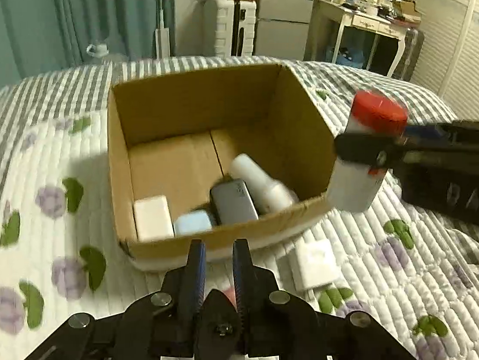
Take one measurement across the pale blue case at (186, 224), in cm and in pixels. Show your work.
Actual size ≈ 4.1 cm
Endpoints: (173, 228), (210, 218)
Size in the image = √((210 - 173)² + (228 - 218)²) = 38 px
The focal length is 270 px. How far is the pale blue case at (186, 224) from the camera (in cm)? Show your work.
Depth = focal length × actual size / size in the image = 270 × 4.1 / 38 = 29.1 cm
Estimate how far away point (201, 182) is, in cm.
33.7
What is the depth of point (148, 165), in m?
0.34
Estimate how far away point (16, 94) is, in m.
0.40
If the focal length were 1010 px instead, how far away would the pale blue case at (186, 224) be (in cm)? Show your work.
Depth = focal length × actual size / size in the image = 1010 × 4.1 / 38 = 109.0 cm
